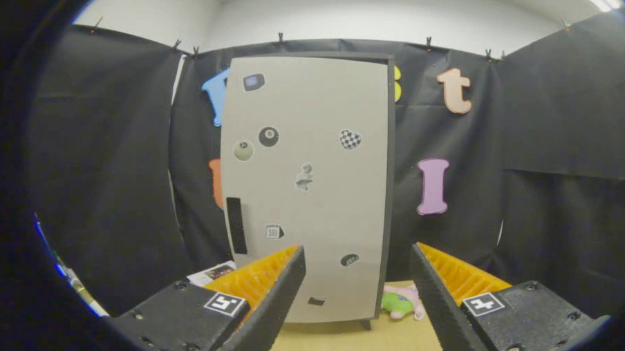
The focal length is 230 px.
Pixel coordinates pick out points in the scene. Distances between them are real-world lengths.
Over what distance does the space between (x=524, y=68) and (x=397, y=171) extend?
3.002ft

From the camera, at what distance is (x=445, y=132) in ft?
3.091

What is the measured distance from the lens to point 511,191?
81.1cm

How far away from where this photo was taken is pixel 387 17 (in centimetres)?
95.9

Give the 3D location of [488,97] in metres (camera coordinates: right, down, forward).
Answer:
(0.906, -0.474, 0.860)

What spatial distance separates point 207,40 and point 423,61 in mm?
1420

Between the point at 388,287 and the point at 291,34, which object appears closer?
the point at 388,287

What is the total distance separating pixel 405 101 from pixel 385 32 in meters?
0.507

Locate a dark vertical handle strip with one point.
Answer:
(237,226)

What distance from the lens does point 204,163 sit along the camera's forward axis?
3.505ft

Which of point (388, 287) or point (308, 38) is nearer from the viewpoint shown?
point (388, 287)

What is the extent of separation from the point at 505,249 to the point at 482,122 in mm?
805

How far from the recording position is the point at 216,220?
105.5 centimetres

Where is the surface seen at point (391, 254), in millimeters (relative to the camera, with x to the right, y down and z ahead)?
(390, 474, 1051)

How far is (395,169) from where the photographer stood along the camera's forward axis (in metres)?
1.011

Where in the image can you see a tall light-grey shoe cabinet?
(308,186)

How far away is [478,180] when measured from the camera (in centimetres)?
91.3

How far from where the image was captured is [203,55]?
1.033 m
